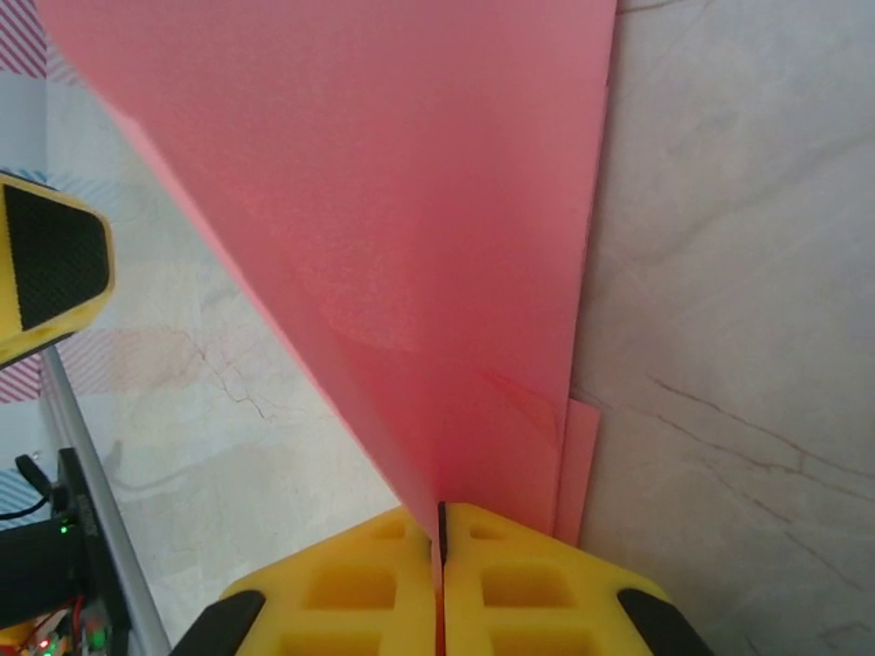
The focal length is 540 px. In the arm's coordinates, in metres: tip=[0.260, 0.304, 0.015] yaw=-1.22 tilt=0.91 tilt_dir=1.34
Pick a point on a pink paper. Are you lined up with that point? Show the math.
Pink paper: at (384, 160)
Where the gripper would land, going straight down: (469, 521)
Gap right in the picture ≈ -0.005 m
Gap up in the picture ≈ 0.064 m
Picture right, in the arm's axes = (cos(yaw), sin(yaw)) = (cos(-1.22), sin(-1.22)) = (0.344, -0.939)
Picture up, in the arm's axes = (-sin(yaw), cos(yaw)) = (0.939, 0.344)
Move = gap right * picture right + gap up * picture up = -0.005 * (0.344, -0.939) + 0.064 * (0.939, 0.344) = (0.058, 0.027) m
Target = tip + move = (0.260, 0.304) + (0.058, 0.027) = (0.318, 0.331) m
Length of the move = sqrt(0.058^2 + 0.027^2) = 0.064 m
Lined up (within 0.02 m)? 0.064 >= 0.02, so no
